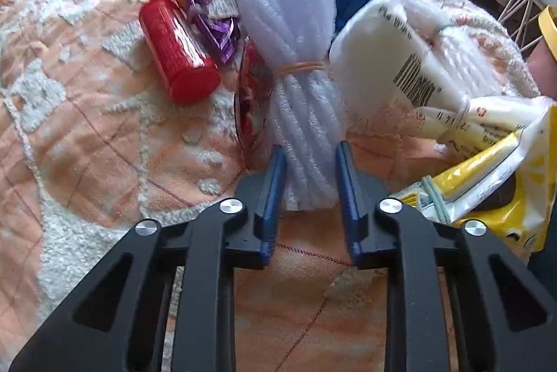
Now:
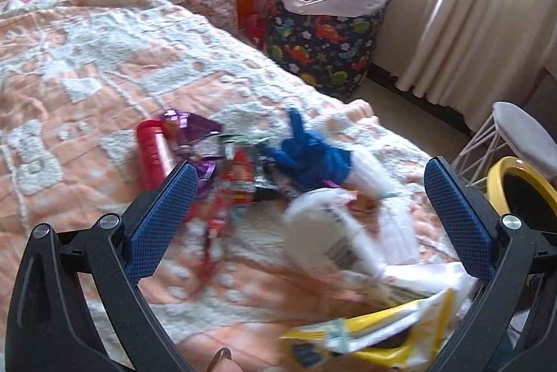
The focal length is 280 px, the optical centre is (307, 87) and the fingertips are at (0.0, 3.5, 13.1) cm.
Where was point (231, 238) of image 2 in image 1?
[270, 103]
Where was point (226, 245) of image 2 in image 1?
[264, 113]
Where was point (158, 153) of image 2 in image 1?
[167, 22]
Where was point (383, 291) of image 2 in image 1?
[475, 130]
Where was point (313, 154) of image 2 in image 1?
out of view
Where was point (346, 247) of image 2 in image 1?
[418, 72]
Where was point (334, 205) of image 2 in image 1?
[392, 9]
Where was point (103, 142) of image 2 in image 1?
[107, 44]
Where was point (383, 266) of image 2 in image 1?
[466, 98]
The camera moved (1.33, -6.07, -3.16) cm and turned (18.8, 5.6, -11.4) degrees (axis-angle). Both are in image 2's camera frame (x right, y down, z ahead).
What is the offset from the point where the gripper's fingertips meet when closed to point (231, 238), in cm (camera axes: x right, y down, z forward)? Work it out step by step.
Same point in image 1: (270, 103)
Lens distortion: too large to triangulate
Depth by eye ~ 19.1 cm
Right of the camera ~ -6.0 cm
Down from the camera ~ 11.8 cm
From the fingertips = (right, down, depth) - fingertips = (-6.0, 11.8, 19.1) - (0.0, 3.5, 13.1) = (-6.0, 8.3, 6.0) cm
Would closing now pinch that exact spot? no
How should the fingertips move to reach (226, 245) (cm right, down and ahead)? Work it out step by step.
Same point in image 1: (264, 113)
Lens distortion: too large to triangulate
Depth by eye ~ 18.4 cm
Right of the camera ~ -6.2 cm
Down from the camera ~ 12.1 cm
From the fingertips = (right, down, depth) - fingertips = (-6.2, 12.1, 18.4) - (0.0, 3.5, 13.1) = (-6.2, 8.6, 5.3) cm
Would closing now pinch that exact spot? no
